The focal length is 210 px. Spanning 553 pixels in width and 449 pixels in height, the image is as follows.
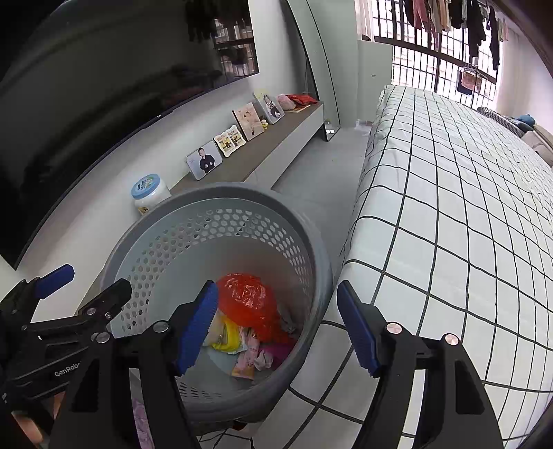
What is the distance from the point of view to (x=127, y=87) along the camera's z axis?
41.9 centimetres

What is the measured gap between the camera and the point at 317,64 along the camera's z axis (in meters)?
1.313

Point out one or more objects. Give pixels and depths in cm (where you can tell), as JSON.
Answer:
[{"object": "red bag", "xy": [247, 297], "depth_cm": 29.3}, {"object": "checked sheet", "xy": [466, 207]}]

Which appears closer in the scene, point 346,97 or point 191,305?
point 191,305

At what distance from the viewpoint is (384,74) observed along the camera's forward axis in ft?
4.506

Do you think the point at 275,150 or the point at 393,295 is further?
the point at 275,150

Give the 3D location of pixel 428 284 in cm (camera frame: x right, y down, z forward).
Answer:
(10.6, 3.5, 11.9)

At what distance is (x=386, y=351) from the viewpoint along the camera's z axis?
63 mm

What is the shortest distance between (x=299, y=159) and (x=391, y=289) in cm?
155.9

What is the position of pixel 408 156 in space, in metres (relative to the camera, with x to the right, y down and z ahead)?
(0.166, -0.100, 0.220)

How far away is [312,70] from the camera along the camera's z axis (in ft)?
4.154

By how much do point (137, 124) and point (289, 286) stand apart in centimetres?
68.7

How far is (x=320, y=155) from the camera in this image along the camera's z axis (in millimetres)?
1572

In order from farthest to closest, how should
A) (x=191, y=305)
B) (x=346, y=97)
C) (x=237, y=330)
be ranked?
(x=346, y=97) > (x=237, y=330) > (x=191, y=305)

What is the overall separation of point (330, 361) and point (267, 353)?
0.269 meters

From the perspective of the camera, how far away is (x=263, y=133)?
3.558ft

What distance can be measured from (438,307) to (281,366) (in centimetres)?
11.5

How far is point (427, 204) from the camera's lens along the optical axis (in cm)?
16.6
